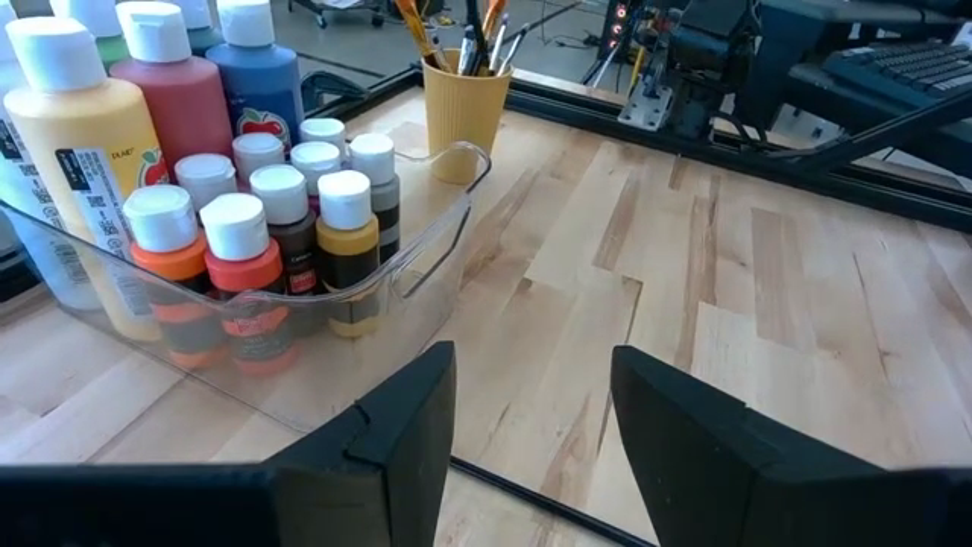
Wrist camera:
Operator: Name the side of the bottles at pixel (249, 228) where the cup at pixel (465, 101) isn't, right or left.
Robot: Left
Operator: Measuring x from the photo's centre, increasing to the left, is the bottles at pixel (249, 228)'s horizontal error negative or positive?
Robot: Positive
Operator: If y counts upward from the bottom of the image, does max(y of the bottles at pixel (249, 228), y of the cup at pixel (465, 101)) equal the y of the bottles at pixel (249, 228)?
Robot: No
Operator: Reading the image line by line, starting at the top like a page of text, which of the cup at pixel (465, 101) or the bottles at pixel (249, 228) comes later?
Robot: The bottles
